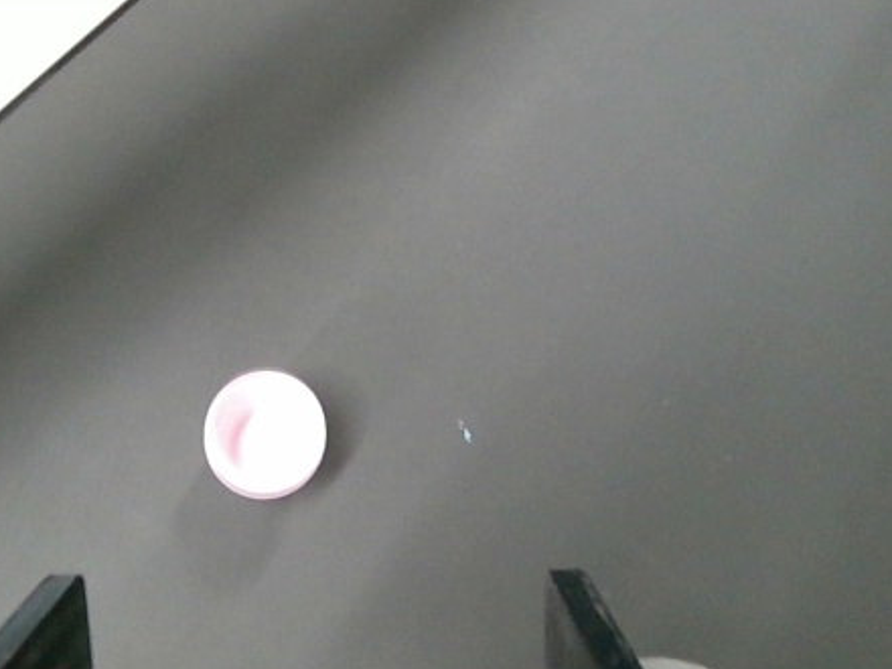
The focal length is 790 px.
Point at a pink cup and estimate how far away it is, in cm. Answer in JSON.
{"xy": [266, 434], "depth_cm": 51.0}
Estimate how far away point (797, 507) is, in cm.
60.8
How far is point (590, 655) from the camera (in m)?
0.120
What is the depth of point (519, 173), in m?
0.652
